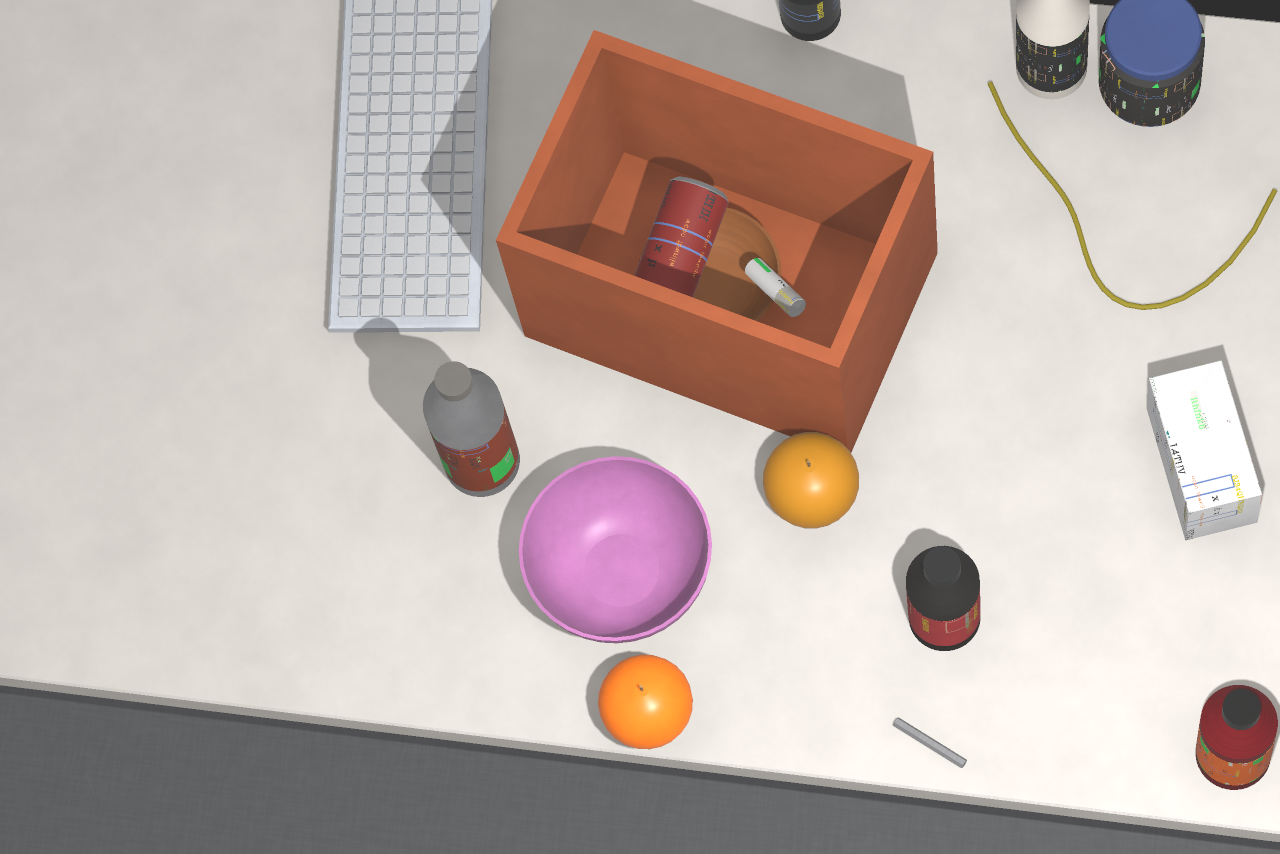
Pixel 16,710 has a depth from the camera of 424 centimeters.
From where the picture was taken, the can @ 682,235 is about 359 centimeters away.
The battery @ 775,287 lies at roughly 361 centimeters from the camera.
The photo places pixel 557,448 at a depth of 364 centimeters.
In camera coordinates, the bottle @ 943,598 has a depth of 345 centimeters.
